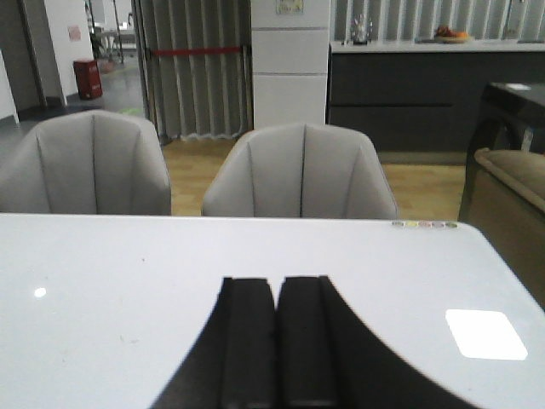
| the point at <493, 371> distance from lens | 551 millimetres. |
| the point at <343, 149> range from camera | 1071 millimetres. |
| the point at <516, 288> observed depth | 710 millimetres. |
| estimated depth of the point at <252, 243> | 855 millimetres. |
